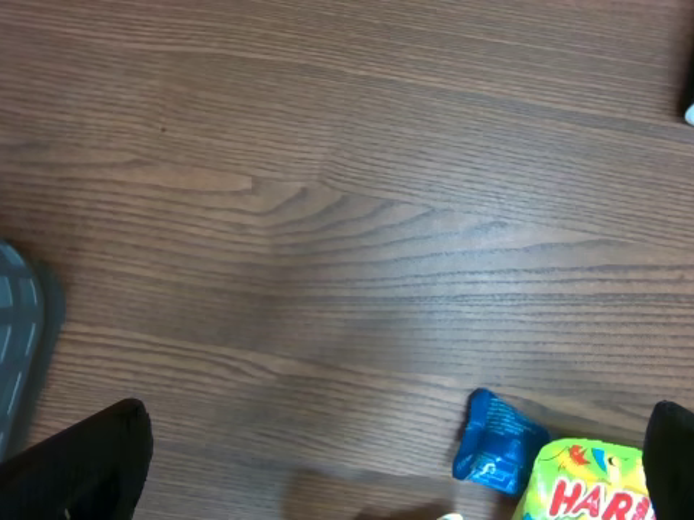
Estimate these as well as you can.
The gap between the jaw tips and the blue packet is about 244 millimetres.
